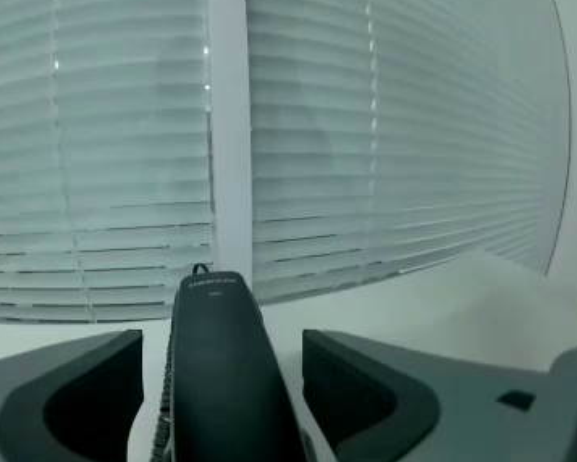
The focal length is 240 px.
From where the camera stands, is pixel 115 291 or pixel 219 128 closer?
pixel 219 128

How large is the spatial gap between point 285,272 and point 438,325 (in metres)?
0.203

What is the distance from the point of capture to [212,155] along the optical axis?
0.193 metres

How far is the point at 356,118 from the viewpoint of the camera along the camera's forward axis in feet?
0.803

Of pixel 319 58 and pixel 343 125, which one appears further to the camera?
pixel 343 125

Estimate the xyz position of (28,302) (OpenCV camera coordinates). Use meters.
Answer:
(-0.293, 0.092, 0.176)

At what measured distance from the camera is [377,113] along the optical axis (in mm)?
253

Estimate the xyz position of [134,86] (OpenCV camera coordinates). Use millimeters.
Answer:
(-124, -124, 158)

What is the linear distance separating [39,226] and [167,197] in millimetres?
139

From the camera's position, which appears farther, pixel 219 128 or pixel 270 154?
pixel 270 154

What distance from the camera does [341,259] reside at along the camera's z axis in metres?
0.308

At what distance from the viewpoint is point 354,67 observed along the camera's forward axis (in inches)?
8.86

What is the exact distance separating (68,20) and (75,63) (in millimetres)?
43

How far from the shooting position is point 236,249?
8.63 inches

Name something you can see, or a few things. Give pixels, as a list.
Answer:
- black telephone handset (228, 454)

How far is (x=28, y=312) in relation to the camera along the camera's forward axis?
179 millimetres

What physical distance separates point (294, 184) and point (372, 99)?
0.128m

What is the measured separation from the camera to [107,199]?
0.182 meters
